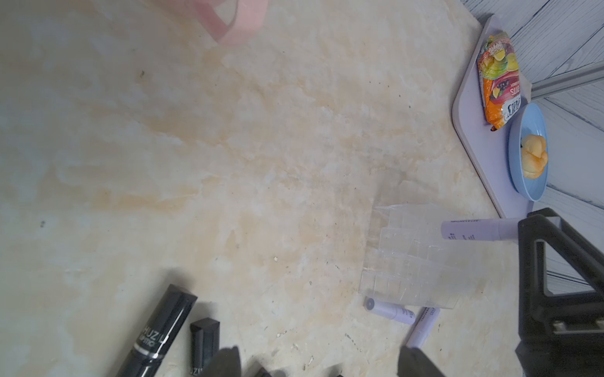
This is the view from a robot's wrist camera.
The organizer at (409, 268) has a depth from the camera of 33 centimeters.
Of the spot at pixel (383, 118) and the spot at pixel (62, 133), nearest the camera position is the spot at pixel (62, 133).
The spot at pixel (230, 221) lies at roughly 20 centimeters from the camera.
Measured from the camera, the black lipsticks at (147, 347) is 16 centimeters away.
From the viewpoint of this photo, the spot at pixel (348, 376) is 26 centimeters away.
